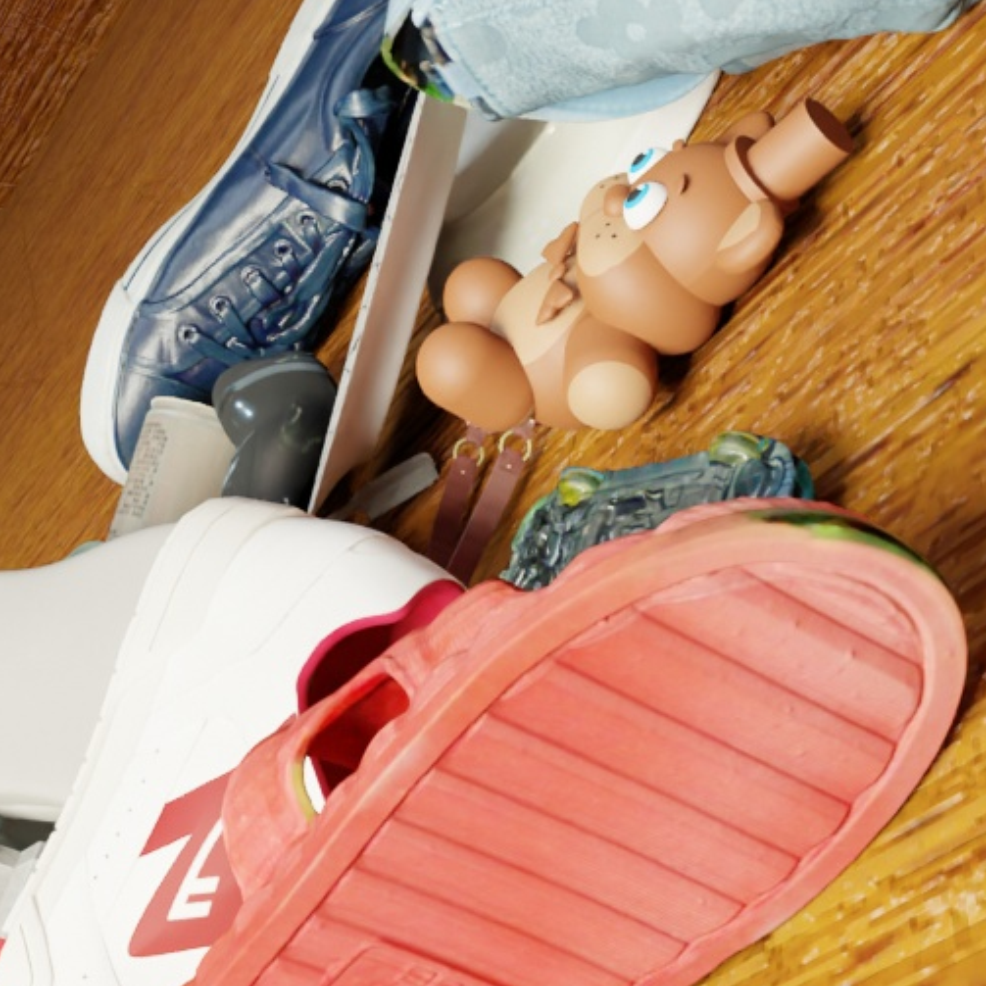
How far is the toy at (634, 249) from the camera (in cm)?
51.7
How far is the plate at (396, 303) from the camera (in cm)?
64.3
